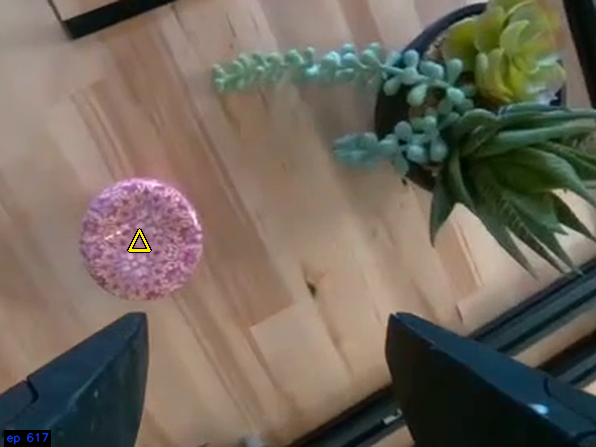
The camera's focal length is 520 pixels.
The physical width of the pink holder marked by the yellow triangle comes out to 2.4 in.
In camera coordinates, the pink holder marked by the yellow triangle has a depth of 10.2 in.
